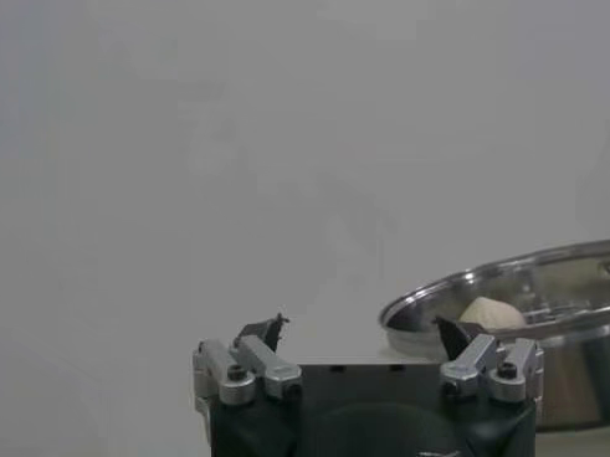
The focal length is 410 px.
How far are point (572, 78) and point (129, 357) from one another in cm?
89.3

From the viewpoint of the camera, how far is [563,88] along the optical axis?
0.70m

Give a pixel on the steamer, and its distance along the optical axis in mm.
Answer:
(587, 335), 262 mm

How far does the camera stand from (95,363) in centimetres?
65.5

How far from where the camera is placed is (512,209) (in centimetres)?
69.4

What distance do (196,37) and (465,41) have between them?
448 mm

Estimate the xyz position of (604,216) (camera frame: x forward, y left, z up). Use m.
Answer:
(0.706, -0.552, 0.022)

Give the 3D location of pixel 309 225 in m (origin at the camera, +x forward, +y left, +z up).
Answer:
(0.672, -0.009, 0.005)

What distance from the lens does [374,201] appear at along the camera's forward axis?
26.72 inches

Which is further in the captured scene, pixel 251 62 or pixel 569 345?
pixel 251 62

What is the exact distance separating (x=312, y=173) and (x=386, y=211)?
14.0cm

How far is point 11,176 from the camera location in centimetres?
63.9

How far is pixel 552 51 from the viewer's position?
69.7 cm

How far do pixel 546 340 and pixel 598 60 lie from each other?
2.266 feet

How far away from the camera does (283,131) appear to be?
26.25 inches

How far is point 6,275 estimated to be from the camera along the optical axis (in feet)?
2.10

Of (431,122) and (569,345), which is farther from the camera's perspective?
(431,122)
